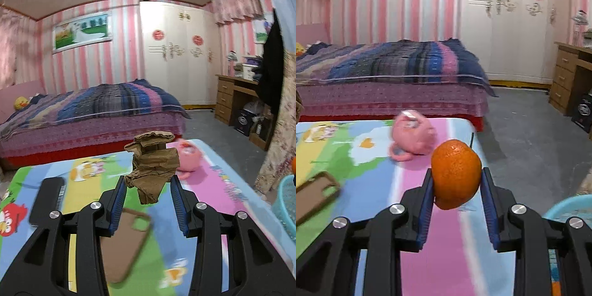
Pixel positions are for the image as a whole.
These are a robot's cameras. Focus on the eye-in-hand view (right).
1. Pick the nearer of the orange fruit at [456, 172] and the pink pig toy at [414, 138].
the orange fruit
2. Looking at the pink pig toy at [414, 138], how wide is it?
0.091 m
